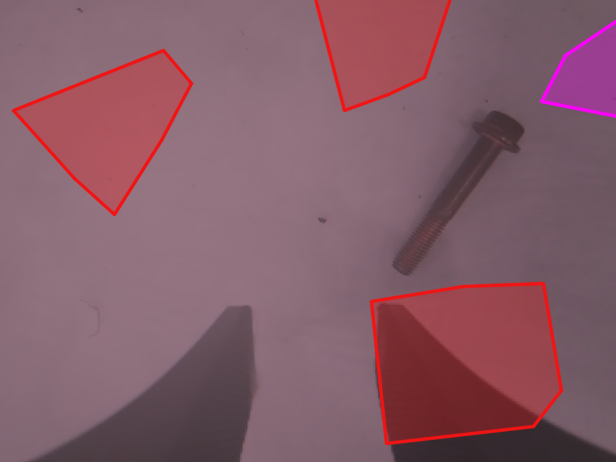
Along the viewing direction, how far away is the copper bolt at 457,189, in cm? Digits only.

18.9

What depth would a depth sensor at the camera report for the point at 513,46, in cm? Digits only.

19.6

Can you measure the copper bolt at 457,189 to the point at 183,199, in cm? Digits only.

12.3

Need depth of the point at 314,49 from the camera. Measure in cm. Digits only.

21.2

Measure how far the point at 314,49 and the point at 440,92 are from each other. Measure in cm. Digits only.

5.9

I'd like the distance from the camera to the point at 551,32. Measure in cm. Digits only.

19.4

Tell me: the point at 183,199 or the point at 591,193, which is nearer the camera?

point at 591,193

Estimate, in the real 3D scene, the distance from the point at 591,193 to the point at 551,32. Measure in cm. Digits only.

6.7

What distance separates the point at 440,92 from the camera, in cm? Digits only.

20.2

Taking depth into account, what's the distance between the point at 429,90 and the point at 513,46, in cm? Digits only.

3.7

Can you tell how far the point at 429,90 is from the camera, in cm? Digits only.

20.2

